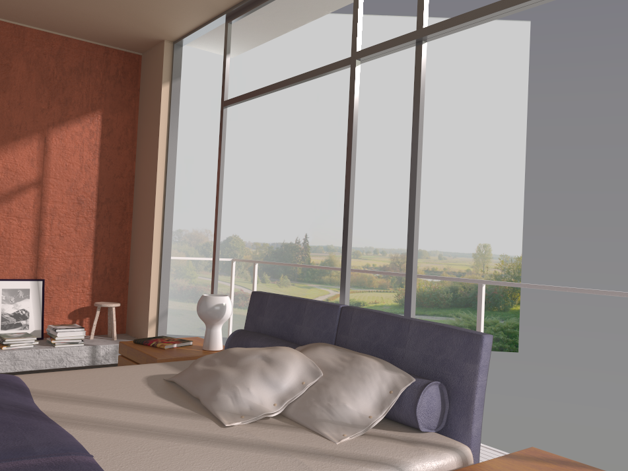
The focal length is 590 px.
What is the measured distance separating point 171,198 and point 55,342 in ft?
5.37

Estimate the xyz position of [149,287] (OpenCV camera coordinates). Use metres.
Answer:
(-1.56, 0.49, 5.58)

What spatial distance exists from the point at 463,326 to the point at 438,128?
24.9 ft

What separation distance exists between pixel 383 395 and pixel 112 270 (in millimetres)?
4370

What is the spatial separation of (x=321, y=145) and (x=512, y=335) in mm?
10264

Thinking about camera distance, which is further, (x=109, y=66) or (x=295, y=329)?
(x=109, y=66)

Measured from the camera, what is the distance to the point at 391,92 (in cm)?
2249

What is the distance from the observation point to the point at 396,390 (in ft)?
7.24

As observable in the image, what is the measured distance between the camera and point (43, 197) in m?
5.52

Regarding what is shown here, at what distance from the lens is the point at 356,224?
2242 centimetres

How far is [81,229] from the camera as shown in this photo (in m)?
5.74

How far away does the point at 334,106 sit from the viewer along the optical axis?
22.6 metres

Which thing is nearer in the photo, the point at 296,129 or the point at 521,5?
the point at 521,5

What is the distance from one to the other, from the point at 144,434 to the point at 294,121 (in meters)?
21.2

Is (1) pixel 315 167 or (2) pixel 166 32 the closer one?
(2) pixel 166 32

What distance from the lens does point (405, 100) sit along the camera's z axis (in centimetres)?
2247

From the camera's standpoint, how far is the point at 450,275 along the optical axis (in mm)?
22228

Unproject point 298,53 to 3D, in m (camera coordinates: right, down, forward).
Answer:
(-0.61, -7.07, 22.66)

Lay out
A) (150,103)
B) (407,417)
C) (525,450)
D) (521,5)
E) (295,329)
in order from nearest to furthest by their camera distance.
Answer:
1. (525,450)
2. (407,417)
3. (521,5)
4. (295,329)
5. (150,103)

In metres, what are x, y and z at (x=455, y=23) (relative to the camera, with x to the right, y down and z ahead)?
(0.71, -1.06, 2.91)

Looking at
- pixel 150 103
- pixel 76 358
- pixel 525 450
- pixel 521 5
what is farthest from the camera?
pixel 150 103

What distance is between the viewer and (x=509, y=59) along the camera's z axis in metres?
22.3

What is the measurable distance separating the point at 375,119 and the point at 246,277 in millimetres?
7815
